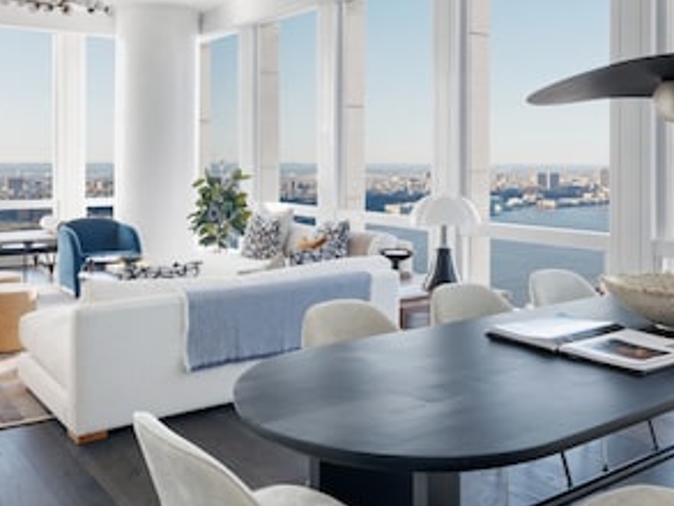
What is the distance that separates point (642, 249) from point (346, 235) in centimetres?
219

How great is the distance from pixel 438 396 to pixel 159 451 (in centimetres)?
66

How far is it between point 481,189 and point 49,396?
11.2 ft

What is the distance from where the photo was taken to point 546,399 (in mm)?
1812

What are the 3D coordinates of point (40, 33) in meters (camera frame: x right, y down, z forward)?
(-3.57, -2.65, 8.97)

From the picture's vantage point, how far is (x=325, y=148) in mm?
7320

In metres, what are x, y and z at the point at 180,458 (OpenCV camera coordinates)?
(-0.28, 0.36, 1.41)

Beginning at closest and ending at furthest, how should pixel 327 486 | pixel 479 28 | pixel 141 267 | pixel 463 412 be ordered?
pixel 463 412
pixel 327 486
pixel 141 267
pixel 479 28

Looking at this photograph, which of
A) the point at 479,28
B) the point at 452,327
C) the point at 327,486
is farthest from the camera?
the point at 479,28

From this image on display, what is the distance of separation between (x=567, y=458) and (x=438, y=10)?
369cm

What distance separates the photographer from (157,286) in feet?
12.5

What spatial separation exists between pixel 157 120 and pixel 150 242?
54.1 inches

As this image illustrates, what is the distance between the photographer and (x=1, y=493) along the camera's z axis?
3.11 meters

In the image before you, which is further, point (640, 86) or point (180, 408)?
point (180, 408)

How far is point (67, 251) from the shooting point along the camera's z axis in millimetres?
7030

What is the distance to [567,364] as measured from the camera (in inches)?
82.9

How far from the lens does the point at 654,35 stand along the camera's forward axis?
4386 mm

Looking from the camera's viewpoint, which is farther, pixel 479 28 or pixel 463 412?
pixel 479 28

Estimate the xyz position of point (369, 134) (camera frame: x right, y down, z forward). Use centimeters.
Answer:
(30, -111, 702)

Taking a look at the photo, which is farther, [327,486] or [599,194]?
[599,194]

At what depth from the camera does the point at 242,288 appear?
389 centimetres

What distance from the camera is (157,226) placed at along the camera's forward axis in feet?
28.5

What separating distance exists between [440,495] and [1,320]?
4140mm
